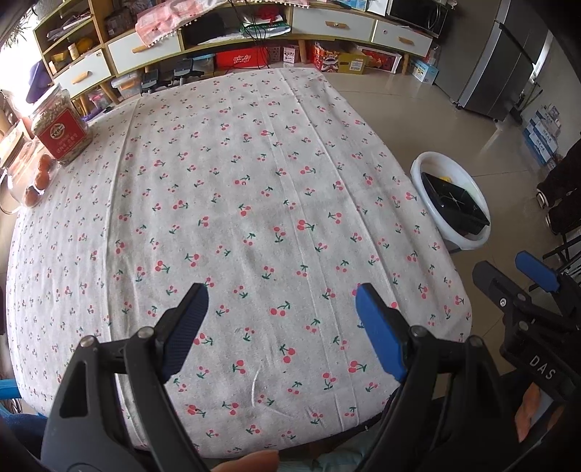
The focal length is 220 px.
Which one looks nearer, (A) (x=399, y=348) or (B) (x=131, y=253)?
(A) (x=399, y=348)

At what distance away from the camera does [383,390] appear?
0.153 meters

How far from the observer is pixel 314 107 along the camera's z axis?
31.8 cm

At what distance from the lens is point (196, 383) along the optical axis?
0.156 m

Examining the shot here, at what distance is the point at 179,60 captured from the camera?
0.801 m

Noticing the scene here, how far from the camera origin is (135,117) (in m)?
0.305

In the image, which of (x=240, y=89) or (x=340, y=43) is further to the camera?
(x=340, y=43)

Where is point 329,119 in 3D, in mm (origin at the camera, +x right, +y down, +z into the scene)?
(72, -165, 307)

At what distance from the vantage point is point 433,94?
3.412 ft

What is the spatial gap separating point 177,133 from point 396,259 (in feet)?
1.102

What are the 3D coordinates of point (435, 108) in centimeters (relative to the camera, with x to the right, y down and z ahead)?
(91.1, -71.3, 94.9)

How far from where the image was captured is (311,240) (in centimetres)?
22.1

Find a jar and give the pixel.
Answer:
[60, 127]

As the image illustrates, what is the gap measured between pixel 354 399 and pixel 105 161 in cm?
44.6

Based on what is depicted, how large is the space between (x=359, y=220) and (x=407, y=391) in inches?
7.95

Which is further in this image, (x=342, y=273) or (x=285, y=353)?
(x=342, y=273)

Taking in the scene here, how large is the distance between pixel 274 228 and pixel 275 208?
0.88 inches

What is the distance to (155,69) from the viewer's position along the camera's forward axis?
0.769m
